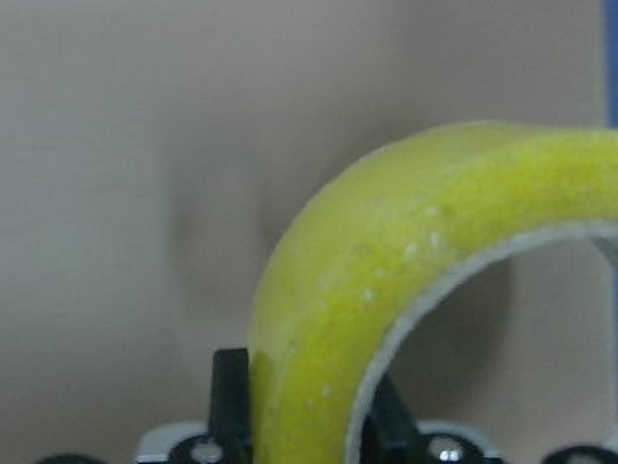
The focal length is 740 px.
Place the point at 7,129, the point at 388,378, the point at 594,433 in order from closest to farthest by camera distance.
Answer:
the point at 388,378
the point at 7,129
the point at 594,433

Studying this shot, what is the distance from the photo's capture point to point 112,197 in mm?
193

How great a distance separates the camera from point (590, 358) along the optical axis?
0.22 metres

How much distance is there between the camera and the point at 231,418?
0.13 metres

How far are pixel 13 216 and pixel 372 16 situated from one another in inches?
4.24

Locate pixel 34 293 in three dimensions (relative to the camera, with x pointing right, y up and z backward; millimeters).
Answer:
(-74, -16, -194)

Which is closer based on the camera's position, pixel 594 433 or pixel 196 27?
pixel 196 27

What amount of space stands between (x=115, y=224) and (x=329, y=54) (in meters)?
0.07

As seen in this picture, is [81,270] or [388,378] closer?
[388,378]

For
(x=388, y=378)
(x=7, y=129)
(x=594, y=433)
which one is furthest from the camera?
(x=594, y=433)

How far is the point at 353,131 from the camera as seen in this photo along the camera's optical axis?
19.9cm

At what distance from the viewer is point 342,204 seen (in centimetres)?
14.7

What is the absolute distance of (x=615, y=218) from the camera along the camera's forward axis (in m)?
0.12

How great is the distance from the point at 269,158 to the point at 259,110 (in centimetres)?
1.3

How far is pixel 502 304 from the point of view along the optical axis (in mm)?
211

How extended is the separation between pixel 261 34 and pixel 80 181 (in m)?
0.06

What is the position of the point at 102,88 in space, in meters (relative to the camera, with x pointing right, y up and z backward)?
(-0.053, 0.037, -0.188)

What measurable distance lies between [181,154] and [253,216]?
0.03 metres

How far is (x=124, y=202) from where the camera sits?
19.3 centimetres

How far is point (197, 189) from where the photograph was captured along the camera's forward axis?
195 mm

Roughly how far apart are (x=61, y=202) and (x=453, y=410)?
0.12 metres

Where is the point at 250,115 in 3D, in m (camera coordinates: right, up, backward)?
(-0.015, 0.031, -0.194)

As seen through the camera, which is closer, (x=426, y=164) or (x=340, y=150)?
(x=426, y=164)
